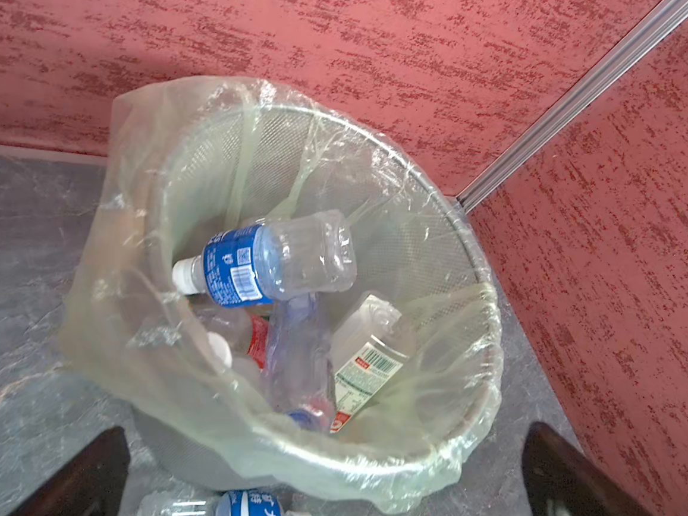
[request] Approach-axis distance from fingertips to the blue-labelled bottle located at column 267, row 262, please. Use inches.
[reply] 7.5 in.
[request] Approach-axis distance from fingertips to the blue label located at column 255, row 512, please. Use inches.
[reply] 5.8 in.
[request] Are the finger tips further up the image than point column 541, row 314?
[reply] No.
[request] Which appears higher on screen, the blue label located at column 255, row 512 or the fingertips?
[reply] The fingertips.
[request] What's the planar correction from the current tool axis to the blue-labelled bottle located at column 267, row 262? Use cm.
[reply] Left by 3.9 cm, then down by 7.3 cm.
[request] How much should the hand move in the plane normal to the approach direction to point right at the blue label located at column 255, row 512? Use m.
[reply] Left by 0.059 m, then down by 0.291 m.
